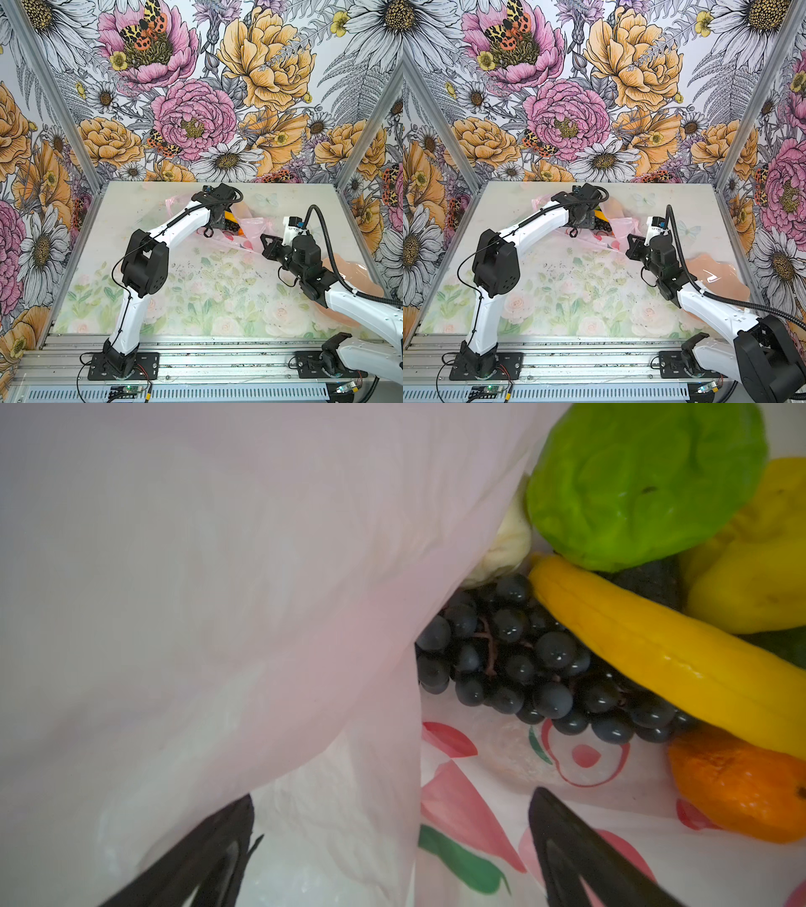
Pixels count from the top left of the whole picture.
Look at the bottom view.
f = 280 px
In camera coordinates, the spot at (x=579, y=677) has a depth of 14 centimeters.
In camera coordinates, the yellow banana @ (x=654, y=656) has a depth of 11 centimeters.
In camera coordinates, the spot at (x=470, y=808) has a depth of 19 centimeters.
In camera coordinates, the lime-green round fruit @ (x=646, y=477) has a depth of 10 centimeters.
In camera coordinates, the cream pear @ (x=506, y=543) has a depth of 15 centimeters.
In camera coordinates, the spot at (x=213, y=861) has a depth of 7 centimeters.
